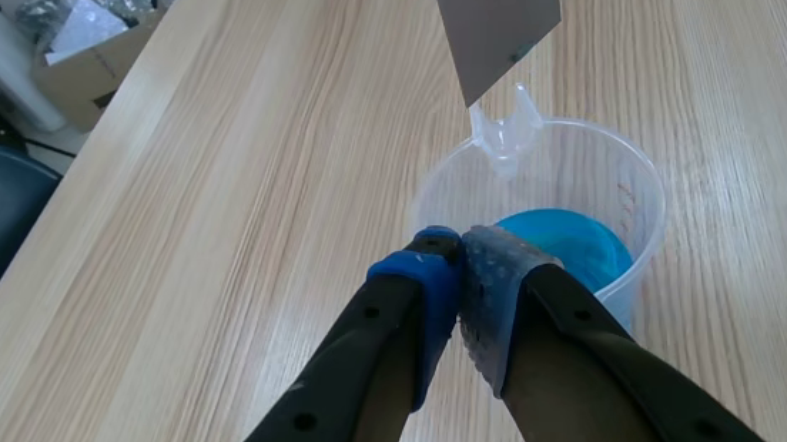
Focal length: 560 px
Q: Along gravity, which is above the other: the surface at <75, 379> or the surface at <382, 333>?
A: the surface at <382, 333>
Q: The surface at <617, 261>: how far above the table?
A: ~1.0 in
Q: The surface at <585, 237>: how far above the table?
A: ~1.1 in
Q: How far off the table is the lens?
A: ~9.9 in
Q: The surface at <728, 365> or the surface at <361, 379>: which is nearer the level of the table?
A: the surface at <728, 365>
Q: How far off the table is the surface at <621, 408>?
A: ~6.9 in
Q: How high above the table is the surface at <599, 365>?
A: ~6.9 in
